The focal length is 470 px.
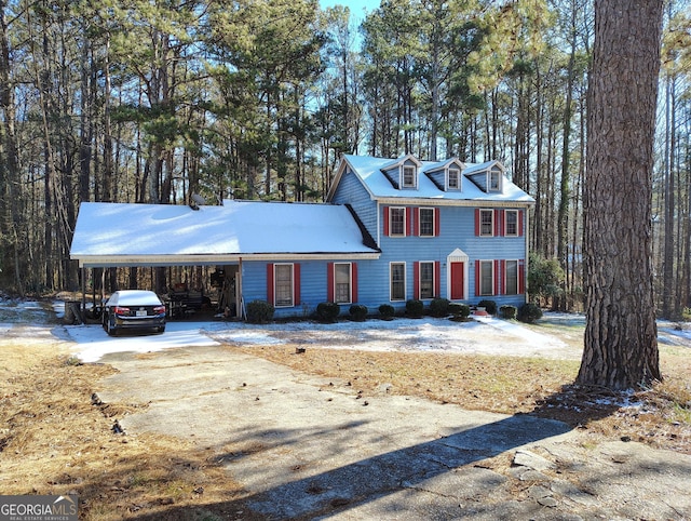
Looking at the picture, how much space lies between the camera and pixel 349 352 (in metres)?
11.3

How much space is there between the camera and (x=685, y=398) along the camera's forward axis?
224 inches

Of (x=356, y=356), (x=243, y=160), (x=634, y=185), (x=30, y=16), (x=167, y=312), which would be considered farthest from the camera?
(x=243, y=160)

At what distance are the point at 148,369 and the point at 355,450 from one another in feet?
18.3

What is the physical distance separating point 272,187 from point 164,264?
67.0 ft

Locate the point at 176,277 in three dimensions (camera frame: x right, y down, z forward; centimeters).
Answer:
(-1438, 142, 4025)

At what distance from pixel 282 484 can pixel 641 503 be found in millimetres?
2595

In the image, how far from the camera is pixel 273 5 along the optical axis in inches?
919

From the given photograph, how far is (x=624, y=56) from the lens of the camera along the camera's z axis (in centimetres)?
635

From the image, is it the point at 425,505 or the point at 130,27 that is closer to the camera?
the point at 425,505

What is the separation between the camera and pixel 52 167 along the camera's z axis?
1906 cm

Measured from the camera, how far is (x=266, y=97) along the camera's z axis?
30812mm

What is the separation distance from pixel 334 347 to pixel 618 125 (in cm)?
833

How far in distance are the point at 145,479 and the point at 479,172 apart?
22.0 meters

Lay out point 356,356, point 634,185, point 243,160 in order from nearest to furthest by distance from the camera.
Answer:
1. point 634,185
2. point 356,356
3. point 243,160

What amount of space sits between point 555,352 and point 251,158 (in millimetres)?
18950

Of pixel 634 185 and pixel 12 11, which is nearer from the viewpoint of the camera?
pixel 634 185

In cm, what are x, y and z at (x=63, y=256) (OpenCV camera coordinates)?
(-1650, -22, 2764)

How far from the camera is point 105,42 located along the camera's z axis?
2255 centimetres

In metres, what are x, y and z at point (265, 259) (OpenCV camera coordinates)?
(-3.09, -0.02, 18.16)

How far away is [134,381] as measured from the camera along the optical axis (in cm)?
757

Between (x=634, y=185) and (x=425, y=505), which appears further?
(x=634, y=185)

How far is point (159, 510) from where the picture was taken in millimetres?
3182
